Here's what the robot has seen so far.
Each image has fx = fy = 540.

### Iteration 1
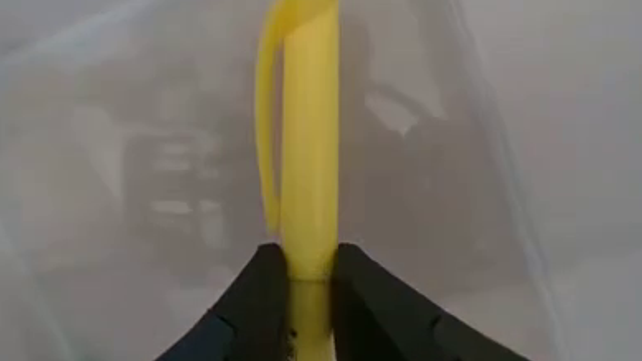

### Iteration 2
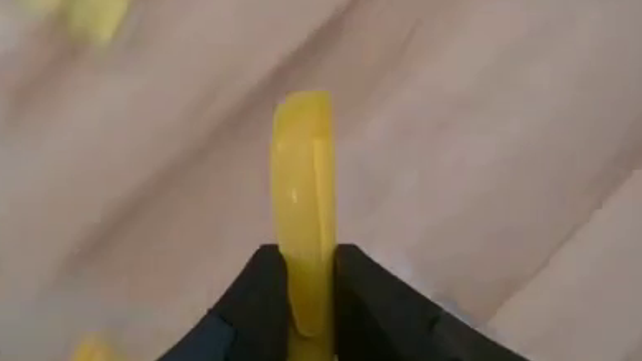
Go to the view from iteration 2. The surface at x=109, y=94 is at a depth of 22.8 centimeters.
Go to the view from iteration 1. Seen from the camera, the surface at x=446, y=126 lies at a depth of 12.9 centimeters.
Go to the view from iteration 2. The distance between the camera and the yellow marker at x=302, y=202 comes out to 10.3 centimeters.
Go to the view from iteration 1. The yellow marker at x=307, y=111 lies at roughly 10.3 centimeters from the camera.
